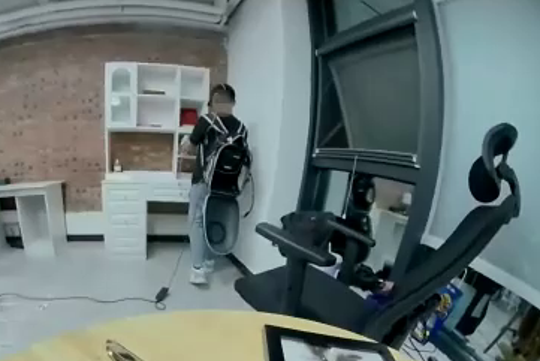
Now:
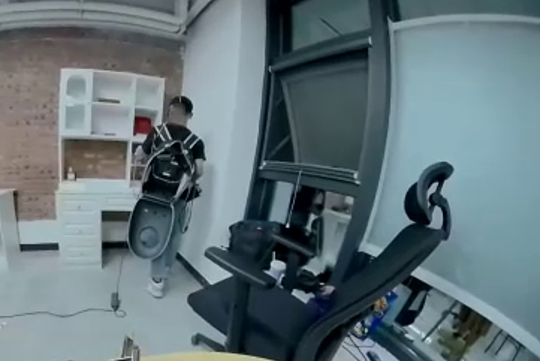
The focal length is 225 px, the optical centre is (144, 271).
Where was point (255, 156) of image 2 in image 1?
[307, 144]
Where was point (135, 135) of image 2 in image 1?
[181, 126]
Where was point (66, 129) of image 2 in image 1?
[112, 122]
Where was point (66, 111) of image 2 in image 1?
[112, 104]
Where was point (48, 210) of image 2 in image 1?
[95, 201]
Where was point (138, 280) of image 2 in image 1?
[182, 273]
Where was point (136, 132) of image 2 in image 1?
[183, 123]
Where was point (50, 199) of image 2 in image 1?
[96, 191]
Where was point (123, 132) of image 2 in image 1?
[169, 123]
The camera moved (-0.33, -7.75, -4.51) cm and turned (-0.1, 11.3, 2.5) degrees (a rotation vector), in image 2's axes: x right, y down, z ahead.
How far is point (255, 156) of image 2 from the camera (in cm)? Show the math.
Same point in image 1: (307, 144)
Lens distortion: too large to triangulate
Estimated depth ≈ 154.2 cm
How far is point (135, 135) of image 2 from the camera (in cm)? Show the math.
Same point in image 1: (181, 126)
Lens distortion: too large to triangulate
Estimated depth ≈ 207.5 cm
